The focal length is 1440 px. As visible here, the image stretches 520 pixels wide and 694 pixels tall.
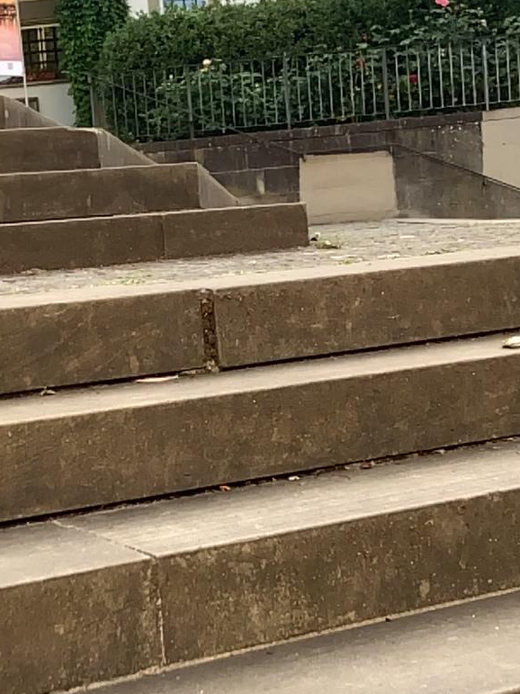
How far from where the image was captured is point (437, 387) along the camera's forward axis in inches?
96.9

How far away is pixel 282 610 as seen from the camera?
6.25ft

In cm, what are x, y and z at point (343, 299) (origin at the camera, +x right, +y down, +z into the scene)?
(15, -9, 271)

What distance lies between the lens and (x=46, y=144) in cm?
471

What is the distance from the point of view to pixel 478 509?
6.84 ft

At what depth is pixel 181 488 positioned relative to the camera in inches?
85.7

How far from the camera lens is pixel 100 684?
1736 mm

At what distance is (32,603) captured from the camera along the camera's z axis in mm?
1725

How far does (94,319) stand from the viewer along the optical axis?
8.09 ft

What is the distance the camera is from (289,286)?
2711 mm
